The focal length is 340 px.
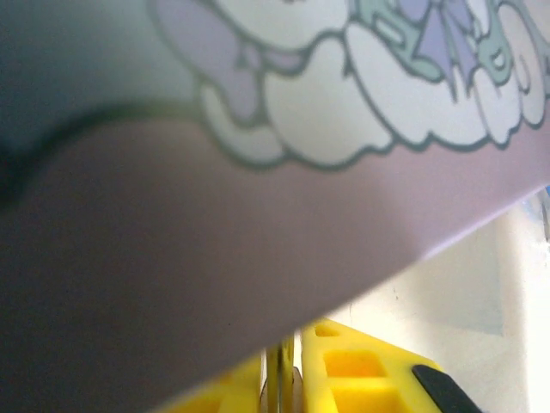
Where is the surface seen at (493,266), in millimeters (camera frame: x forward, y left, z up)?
(228, -149, -41)

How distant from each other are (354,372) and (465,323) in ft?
0.519

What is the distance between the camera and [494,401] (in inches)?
8.27

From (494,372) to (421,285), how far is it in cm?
10.6

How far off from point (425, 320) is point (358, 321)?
0.176 feet

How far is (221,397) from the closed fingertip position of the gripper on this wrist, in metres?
0.038

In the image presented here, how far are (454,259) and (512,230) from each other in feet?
0.342

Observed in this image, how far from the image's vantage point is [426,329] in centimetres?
16.8

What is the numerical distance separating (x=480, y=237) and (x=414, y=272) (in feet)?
0.282

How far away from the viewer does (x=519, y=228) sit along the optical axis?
26.9cm

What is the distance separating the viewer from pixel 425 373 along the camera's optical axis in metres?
0.061

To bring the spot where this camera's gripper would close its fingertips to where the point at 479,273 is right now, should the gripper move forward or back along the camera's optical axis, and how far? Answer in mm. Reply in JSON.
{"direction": "forward", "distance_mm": 120}

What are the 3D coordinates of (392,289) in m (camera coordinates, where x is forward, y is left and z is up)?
(0.153, -0.053, -0.038)

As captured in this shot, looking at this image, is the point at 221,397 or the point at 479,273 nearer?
the point at 221,397

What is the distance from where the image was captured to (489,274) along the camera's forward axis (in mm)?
223

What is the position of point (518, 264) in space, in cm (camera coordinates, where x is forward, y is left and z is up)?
(26.0, -18.9, -4.5)

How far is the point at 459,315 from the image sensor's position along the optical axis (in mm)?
191

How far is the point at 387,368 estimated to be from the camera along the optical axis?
6.4cm

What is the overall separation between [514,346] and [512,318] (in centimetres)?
1.9

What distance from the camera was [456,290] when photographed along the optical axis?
7.54 inches

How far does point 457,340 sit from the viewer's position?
18.8cm
